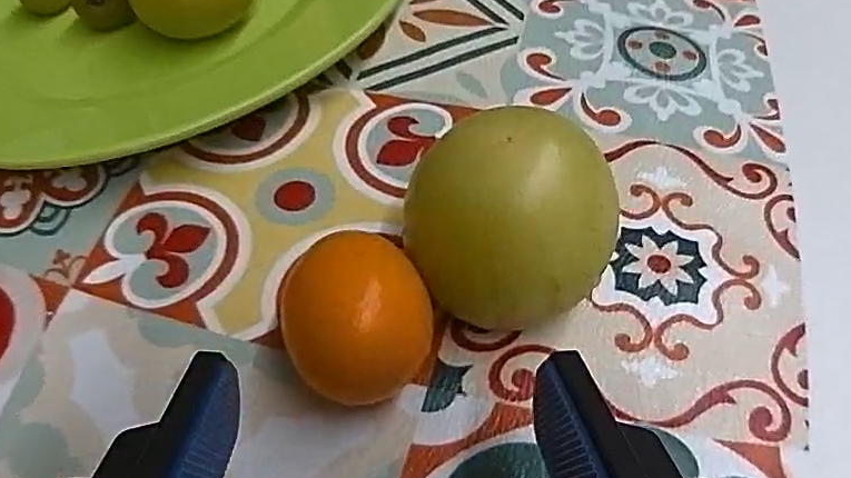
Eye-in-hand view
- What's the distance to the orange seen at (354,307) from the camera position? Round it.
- Approximately 13 centimetres
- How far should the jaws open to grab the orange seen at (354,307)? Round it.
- Approximately 3 centimetres
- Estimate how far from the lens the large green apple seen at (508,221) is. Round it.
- Approximately 13 centimetres
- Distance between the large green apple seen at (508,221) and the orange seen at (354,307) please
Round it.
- Approximately 3 centimetres
